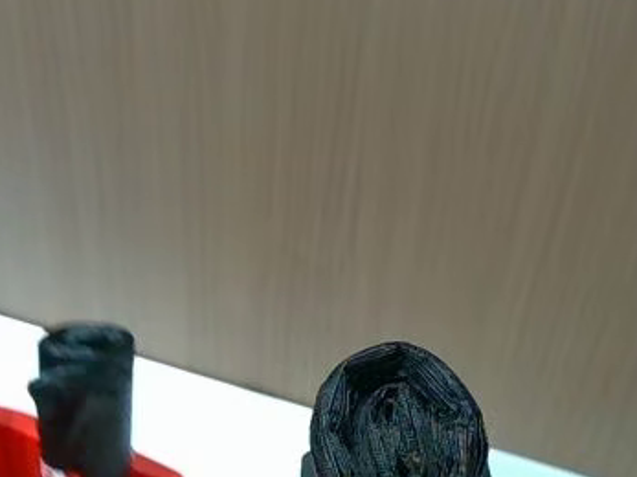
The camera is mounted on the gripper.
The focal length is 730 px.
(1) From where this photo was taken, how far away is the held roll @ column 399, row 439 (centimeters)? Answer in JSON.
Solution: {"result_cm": 13.8}
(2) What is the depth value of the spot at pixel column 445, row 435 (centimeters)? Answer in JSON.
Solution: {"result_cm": 13.8}
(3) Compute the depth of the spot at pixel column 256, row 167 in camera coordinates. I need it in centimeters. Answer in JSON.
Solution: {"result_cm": 51.3}
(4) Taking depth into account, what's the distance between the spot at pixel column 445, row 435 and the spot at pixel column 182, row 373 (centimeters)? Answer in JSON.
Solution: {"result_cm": 50.5}
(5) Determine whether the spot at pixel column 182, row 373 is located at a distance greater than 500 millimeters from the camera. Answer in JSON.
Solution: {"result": true}
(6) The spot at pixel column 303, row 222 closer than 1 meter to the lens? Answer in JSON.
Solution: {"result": true}
